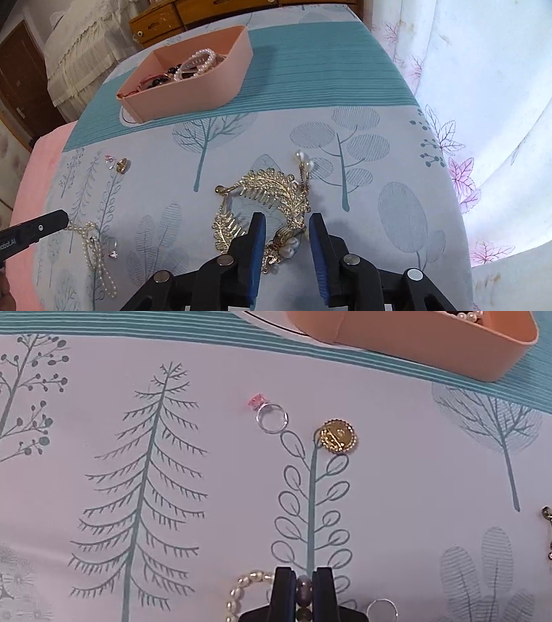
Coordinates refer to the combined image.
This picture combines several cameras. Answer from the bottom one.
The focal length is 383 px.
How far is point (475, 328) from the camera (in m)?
0.207
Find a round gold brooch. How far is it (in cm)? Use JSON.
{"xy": [337, 438], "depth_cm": 20.3}
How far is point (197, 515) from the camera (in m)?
0.177
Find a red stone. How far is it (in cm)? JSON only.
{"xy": [383, 621], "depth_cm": 17.2}
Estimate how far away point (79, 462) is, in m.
0.174
